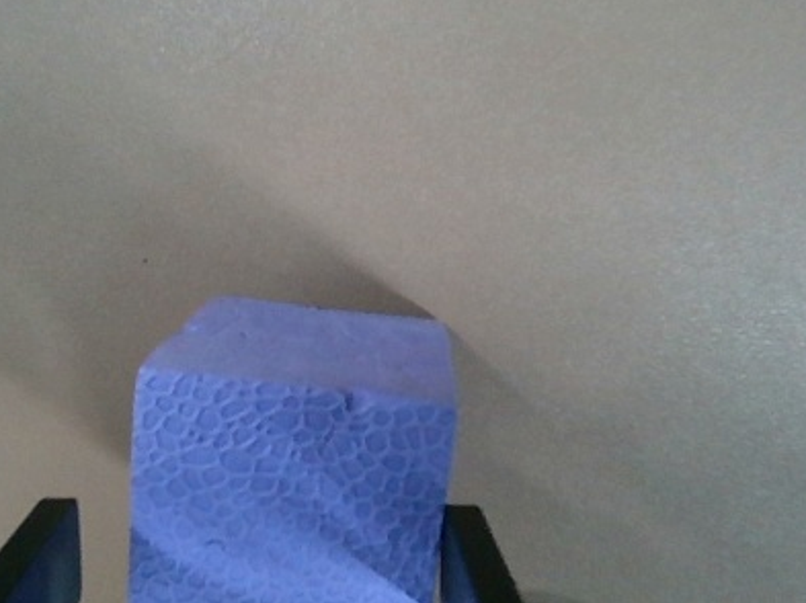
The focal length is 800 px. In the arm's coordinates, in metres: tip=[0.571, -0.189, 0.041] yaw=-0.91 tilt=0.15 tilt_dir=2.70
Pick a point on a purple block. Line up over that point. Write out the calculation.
Purple block: pixel (288, 491)
Going straight down, the gripper lands at: (260, 559)
Error right in the picture ≈ 0.008 m
Error up in the picture ≈ 0.022 m
Picture right, in the arm's axes = (cos(yaw), sin(yaw)) = (cos(-0.91), sin(-0.91)) = (0.614, -0.790)
Picture up, in the arm's axes = (-sin(yaw), cos(yaw)) = (0.790, 0.614)
Move = error right × picture right + error up × picture up = 0.008 × (0.614, -0.790) + 0.022 × (0.790, 0.614) = (0.022, 0.007) m
Goal = tip + move = (0.571, -0.189) + (0.022, 0.007) = (0.593, -0.182) m
Length of the move = √(0.022² + 0.007²) = 0.023 m
Lined up before moving (within 0.02 m)? 0.023 ≥ 0.02, so no
